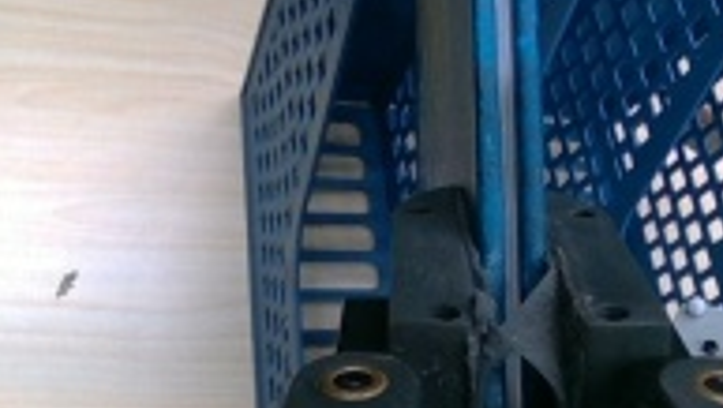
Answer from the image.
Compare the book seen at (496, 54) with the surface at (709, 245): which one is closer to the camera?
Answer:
Looks like the book seen at (496, 54).
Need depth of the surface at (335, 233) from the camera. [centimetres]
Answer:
That's 47.2 cm.
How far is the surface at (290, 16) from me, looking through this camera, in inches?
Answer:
It's about 15.1 in away.
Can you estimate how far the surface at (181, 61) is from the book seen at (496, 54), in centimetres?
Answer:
Roughly 41.7 cm in a straight line.
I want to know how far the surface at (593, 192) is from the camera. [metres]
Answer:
0.426 m or so.
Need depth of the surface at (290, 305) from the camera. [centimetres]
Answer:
Estimated at 35.6 cm.
